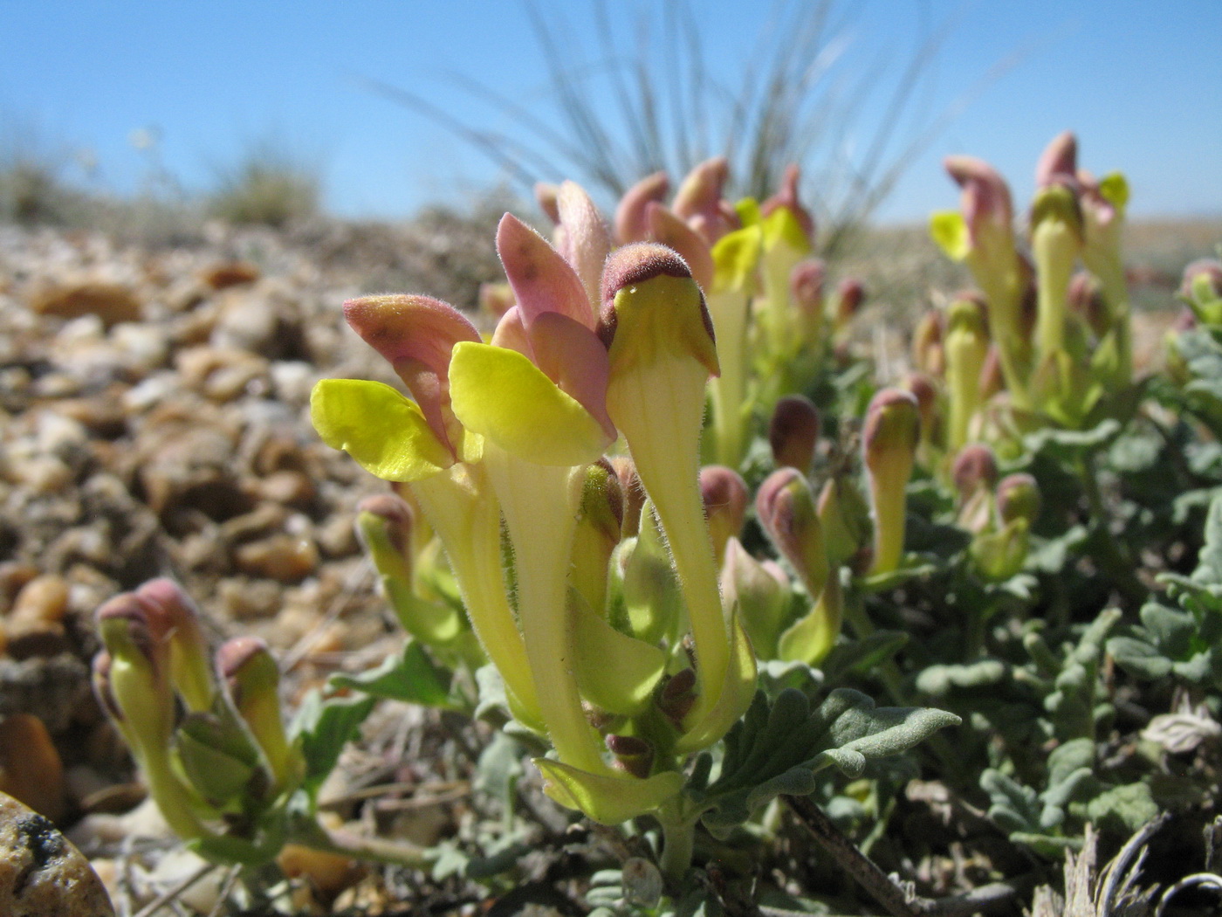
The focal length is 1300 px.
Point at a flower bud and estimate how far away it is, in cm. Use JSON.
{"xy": [889, 470], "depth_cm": 9.8}
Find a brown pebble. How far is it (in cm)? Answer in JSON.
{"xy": [87, 301], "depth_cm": 26.6}
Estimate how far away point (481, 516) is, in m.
0.078
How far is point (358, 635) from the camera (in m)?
0.166
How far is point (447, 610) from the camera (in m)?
0.098
